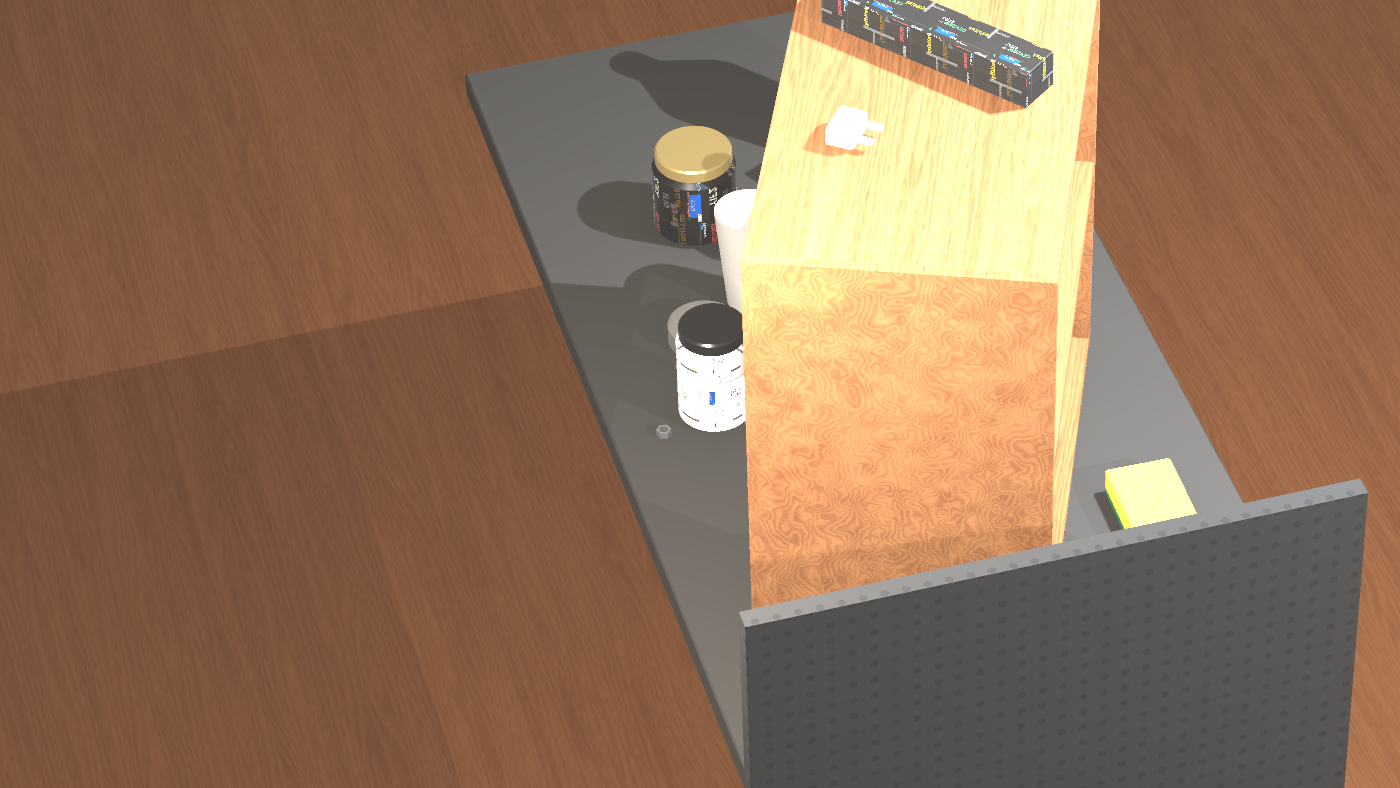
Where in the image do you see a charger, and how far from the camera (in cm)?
(850, 128), 433.4 cm

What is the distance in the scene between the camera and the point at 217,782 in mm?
5659

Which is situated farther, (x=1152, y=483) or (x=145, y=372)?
(x=145, y=372)

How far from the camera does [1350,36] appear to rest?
6.670m

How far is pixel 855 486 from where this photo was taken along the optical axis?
14.386 feet

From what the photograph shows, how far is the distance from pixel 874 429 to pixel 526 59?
7.984 feet

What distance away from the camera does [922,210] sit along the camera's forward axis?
4.277m

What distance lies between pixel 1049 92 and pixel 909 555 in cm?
43.9

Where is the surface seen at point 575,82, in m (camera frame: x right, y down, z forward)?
(-0.133, -0.332, 5.184)

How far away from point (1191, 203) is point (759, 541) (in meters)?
2.084

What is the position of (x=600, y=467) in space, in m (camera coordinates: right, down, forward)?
(-0.124, 0.091, 6.051)

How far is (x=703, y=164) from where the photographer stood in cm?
491.5

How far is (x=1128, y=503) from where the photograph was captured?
461.7cm

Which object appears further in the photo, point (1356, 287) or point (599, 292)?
point (1356, 287)

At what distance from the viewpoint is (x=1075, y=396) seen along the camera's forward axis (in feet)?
15.619

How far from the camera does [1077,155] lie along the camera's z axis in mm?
4676

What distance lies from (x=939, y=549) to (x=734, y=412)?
0.386 meters

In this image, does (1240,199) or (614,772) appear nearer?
(614,772)
